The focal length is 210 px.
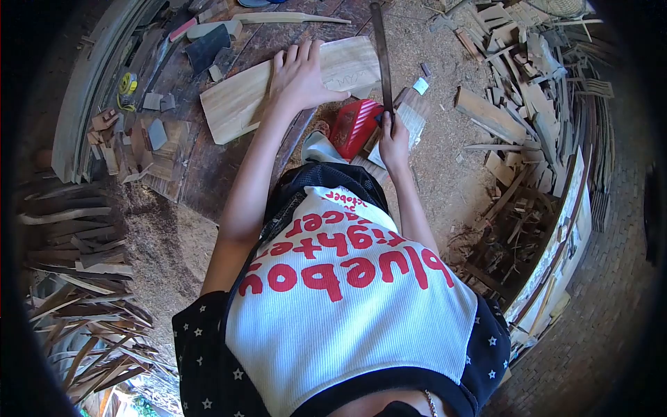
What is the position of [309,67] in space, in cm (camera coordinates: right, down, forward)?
(-4.1, -21.3, 26.0)

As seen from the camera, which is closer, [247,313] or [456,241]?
[247,313]

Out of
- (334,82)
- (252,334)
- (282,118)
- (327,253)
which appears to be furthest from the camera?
(334,82)

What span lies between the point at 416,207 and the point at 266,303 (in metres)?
0.309

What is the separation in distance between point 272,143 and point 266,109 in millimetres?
57

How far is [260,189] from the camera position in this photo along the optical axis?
28.0 cm

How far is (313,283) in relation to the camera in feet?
0.563

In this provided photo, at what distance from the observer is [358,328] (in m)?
0.154

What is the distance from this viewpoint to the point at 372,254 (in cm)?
19.9

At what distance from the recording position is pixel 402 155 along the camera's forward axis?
14.35 inches

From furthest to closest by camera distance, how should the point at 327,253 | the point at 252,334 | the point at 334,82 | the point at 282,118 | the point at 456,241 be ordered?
the point at 456,241 → the point at 334,82 → the point at 282,118 → the point at 327,253 → the point at 252,334

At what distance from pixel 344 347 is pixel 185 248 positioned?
1528 millimetres

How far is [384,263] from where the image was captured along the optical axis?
0.190 metres

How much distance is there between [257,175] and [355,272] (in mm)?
182

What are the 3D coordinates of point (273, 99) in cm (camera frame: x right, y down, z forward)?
(-9.1, -16.2, 26.6)

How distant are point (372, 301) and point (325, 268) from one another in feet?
0.165

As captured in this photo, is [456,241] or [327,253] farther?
[456,241]

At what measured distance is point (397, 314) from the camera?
0.163 metres

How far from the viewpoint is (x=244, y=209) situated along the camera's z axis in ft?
0.877

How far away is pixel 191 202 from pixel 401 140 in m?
0.415

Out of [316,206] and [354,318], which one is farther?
[316,206]

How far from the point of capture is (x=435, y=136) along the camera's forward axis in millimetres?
1273

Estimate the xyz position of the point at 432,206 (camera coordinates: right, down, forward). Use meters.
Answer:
(0.675, -0.036, 1.389)
